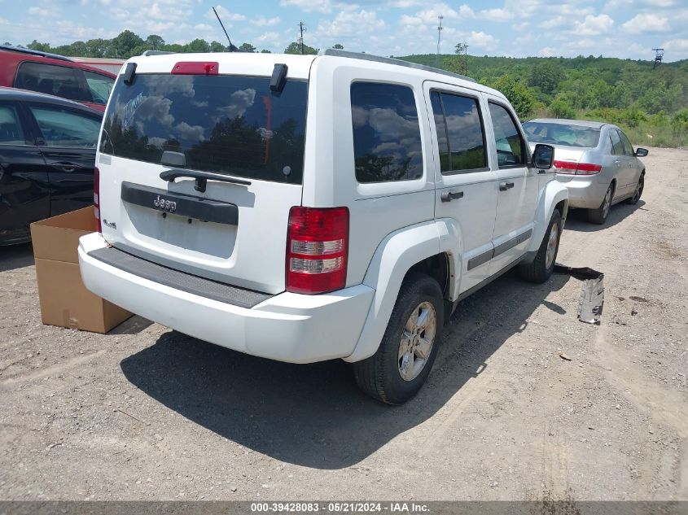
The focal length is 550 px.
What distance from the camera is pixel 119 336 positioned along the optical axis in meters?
4.25

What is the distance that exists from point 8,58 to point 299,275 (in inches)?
291

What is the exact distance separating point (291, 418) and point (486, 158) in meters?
2.47

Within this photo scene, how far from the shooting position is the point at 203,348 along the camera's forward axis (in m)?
4.15

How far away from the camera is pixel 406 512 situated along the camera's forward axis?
2682mm

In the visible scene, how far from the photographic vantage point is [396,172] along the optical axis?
319 centimetres

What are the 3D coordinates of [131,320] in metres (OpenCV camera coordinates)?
(-1.74, 0.52, 4.53)

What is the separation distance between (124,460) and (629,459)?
2.84 metres

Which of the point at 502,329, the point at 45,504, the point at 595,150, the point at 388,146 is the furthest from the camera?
the point at 595,150

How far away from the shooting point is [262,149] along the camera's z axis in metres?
2.79

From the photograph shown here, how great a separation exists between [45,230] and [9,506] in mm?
2111

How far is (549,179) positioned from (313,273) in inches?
157

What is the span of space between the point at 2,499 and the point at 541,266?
5.28 m

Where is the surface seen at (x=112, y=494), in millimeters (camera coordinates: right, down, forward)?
(-1114, 1142, 2660)

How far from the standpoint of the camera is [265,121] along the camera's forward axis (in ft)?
9.16

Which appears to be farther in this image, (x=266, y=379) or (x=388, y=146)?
(x=266, y=379)

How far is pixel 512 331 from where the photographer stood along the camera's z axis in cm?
494

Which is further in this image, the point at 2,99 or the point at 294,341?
the point at 2,99

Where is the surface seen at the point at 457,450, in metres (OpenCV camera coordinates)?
(0.65, 1.11, 3.19)

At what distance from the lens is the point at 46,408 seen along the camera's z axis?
3299mm

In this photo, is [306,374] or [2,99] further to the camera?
[2,99]

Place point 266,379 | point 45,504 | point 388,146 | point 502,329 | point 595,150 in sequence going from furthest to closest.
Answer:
point 595,150, point 502,329, point 266,379, point 388,146, point 45,504

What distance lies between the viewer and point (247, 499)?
2.69 m
